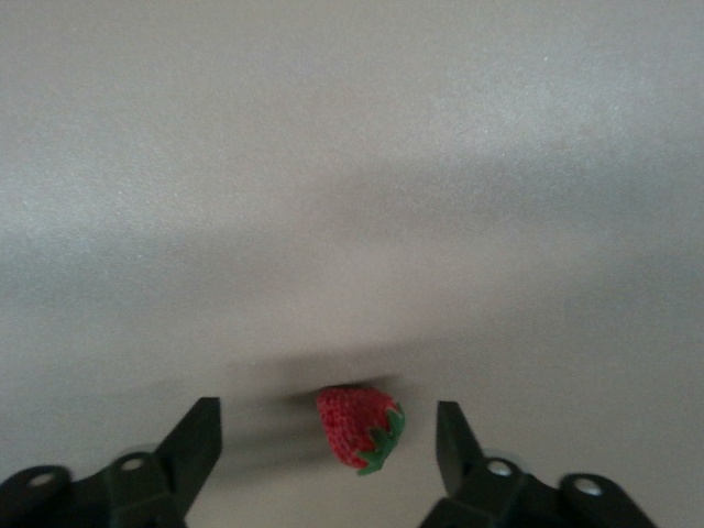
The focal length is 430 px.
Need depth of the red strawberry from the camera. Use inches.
6.4 inches

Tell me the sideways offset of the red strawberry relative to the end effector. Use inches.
right: 0.5 inches

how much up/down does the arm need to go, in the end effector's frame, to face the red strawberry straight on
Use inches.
up: 0.2 inches

